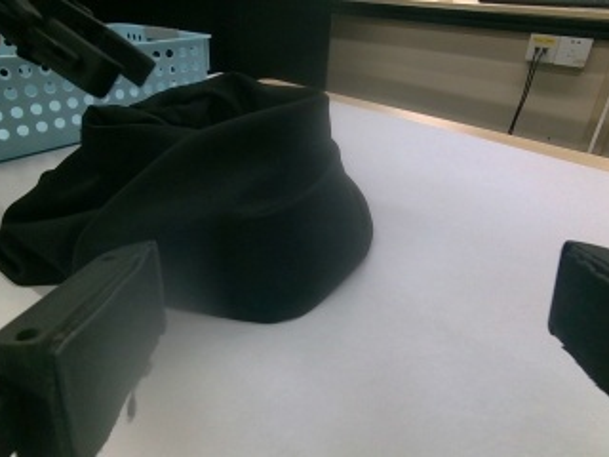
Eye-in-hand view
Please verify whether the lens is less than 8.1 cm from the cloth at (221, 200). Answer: no
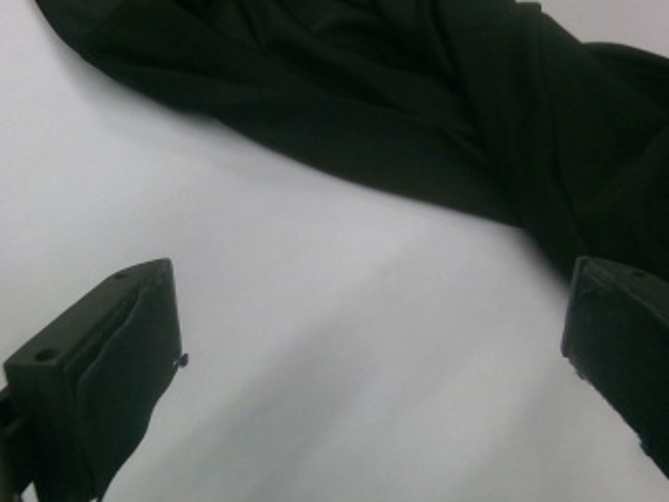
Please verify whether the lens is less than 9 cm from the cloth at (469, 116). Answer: no
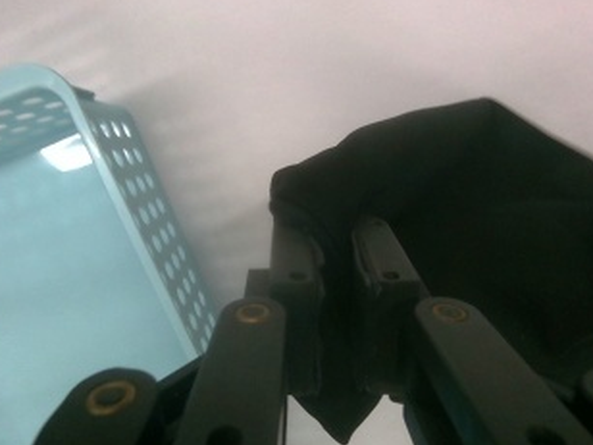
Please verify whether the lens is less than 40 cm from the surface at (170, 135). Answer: yes
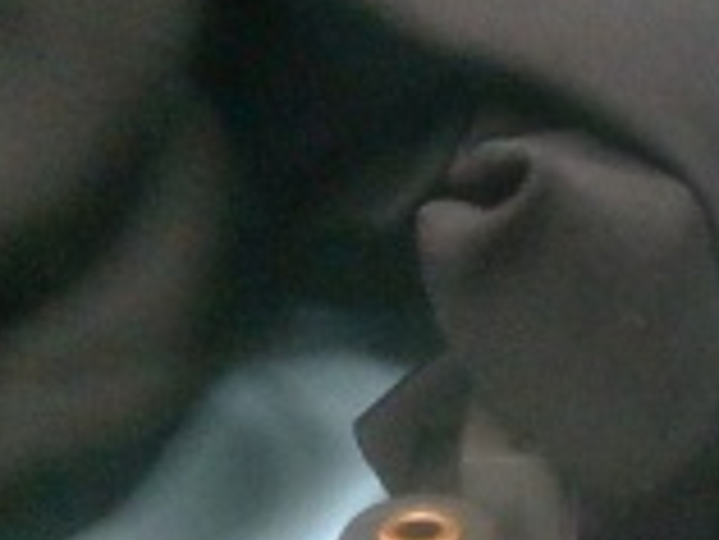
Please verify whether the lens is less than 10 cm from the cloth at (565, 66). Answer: yes
